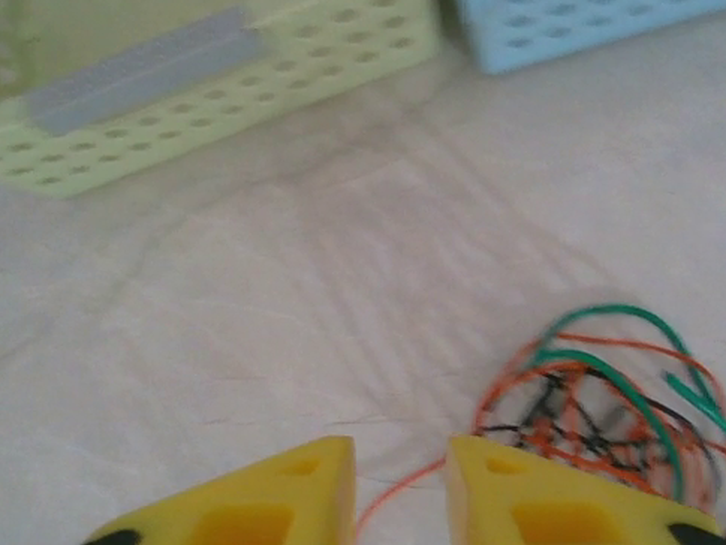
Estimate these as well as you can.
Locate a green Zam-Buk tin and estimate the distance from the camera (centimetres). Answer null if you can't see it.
null

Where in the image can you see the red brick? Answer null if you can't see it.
null

